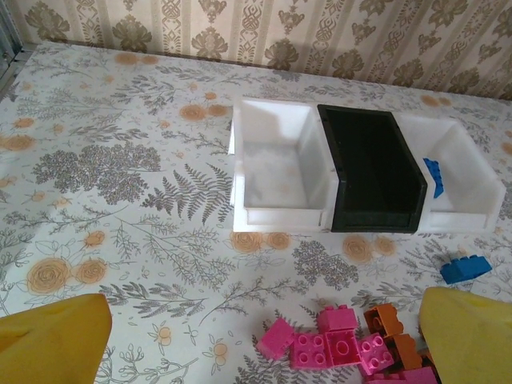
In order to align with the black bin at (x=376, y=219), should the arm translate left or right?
right
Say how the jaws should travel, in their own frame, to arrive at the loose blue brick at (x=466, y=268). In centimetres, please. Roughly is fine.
right 25, then down 18, then forward 24
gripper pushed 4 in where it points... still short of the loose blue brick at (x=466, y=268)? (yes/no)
Yes
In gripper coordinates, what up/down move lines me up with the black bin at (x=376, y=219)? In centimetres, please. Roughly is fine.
down 13
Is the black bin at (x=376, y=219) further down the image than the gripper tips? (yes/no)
No
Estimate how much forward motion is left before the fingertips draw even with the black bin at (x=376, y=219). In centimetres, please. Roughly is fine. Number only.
27
